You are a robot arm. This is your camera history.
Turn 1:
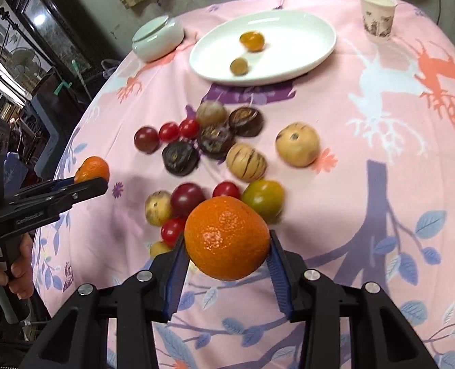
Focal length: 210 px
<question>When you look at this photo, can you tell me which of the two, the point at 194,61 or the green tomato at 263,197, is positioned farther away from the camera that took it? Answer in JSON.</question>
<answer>{"result": "point at 194,61"}</answer>
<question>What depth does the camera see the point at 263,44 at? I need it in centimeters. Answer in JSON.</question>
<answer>{"result_cm": 29.9}</answer>
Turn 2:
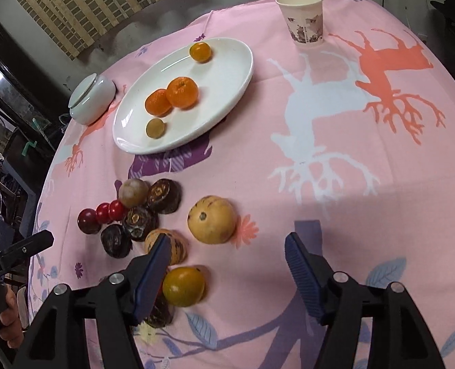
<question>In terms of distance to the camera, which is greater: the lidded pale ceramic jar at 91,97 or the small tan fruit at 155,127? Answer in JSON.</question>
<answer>{"result": "lidded pale ceramic jar"}</answer>
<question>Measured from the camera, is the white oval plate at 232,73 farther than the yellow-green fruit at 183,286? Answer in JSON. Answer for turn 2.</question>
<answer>{"result": true}</answer>
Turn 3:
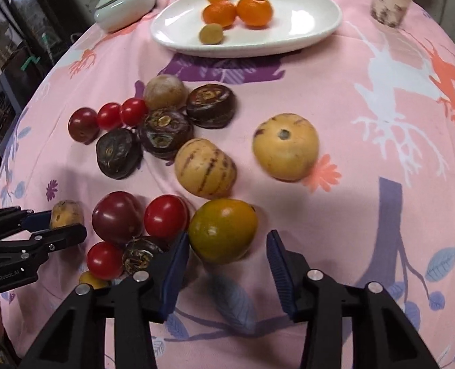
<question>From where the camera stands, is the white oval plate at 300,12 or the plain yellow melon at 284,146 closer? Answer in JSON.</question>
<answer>{"result": "plain yellow melon"}</answer>
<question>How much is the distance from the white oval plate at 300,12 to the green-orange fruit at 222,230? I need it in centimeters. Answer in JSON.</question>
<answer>{"result_cm": 30.8}</answer>
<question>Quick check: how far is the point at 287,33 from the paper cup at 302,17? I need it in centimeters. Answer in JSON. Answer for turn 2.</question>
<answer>{"result_cm": 8.4}</answer>
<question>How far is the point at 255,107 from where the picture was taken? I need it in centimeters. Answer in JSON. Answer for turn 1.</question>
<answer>{"result_cm": 26.3}</answer>
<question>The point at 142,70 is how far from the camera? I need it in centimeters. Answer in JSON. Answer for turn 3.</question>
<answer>{"result_cm": 21.7}</answer>
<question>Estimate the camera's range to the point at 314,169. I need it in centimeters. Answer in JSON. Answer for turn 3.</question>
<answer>{"result_cm": 14.4}</answer>
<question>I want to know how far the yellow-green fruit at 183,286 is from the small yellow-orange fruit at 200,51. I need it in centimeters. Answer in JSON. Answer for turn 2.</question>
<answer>{"result_cm": 35.4}</answer>
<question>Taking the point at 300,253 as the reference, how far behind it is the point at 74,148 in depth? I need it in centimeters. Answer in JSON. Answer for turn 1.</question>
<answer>{"result_cm": 21.6}</answer>
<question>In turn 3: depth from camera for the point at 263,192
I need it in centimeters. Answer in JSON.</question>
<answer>{"result_cm": 14.5}</answer>
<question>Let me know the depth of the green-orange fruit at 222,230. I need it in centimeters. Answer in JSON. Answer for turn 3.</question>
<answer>{"result_cm": 11.0}</answer>
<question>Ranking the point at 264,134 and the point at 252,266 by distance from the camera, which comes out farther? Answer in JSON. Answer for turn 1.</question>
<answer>{"result": "point at 264,134"}</answer>
